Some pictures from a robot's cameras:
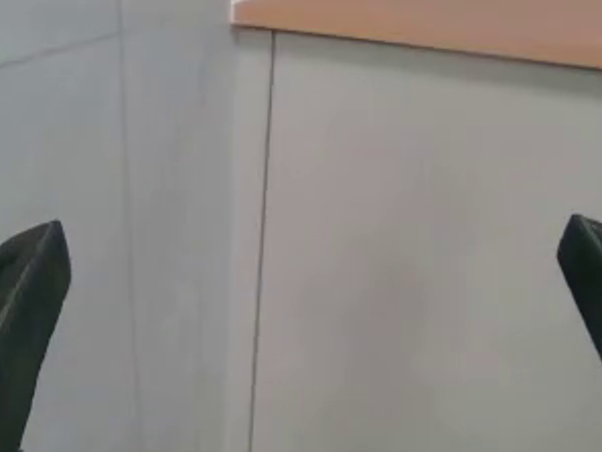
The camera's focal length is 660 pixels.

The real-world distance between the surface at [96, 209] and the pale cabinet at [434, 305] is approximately 36.2 centimeters.
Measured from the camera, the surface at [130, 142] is 44.0 centimeters away.
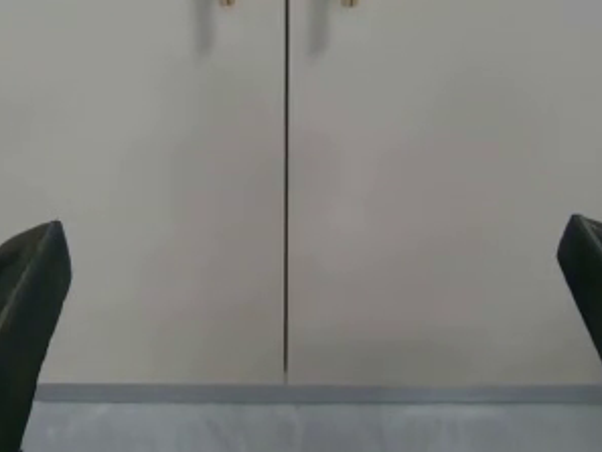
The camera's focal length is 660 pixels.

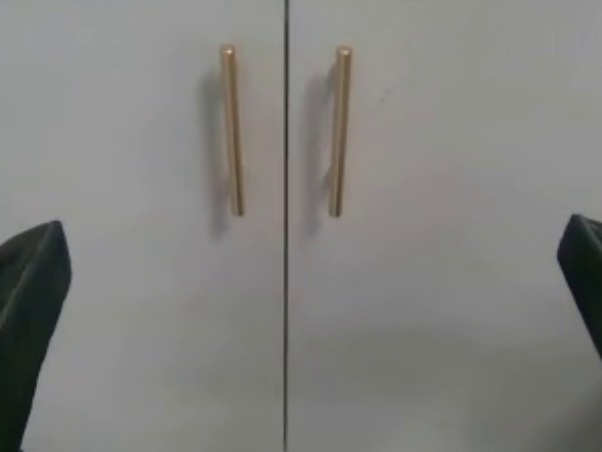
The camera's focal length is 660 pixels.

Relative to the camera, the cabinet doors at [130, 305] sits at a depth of 62.5 centimeters.
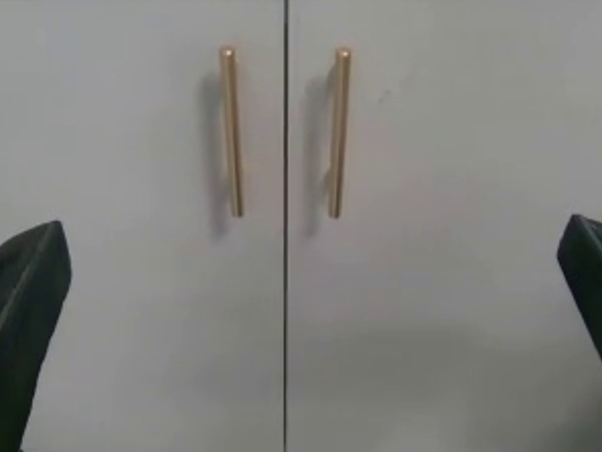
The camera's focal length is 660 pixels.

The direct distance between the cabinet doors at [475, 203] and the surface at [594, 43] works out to 15.1 centimeters.
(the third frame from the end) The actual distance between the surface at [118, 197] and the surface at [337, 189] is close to 18.1 centimeters.
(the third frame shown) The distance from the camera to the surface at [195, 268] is 59.8 centimeters.
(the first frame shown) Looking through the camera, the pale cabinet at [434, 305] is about 65.0 centimeters away.
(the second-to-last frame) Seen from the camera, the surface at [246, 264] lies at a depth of 59.8 centimeters.
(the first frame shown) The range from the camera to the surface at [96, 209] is 41.2 centimeters.
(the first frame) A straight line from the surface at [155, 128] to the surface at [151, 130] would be 0.7 centimeters long.
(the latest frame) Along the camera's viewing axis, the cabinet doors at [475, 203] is 56.5 centimeters out.
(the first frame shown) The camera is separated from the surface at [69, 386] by 42.8 centimeters.
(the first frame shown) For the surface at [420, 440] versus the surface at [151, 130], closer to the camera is the surface at [151, 130].
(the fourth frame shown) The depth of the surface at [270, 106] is 49.5 centimeters.
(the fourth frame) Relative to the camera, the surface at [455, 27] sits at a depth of 46.3 centimeters.
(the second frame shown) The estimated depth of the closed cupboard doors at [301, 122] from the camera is 51.1 centimeters.
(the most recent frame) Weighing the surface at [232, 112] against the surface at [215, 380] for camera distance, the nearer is the surface at [232, 112].
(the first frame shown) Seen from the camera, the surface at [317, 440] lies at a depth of 75.2 centimeters.
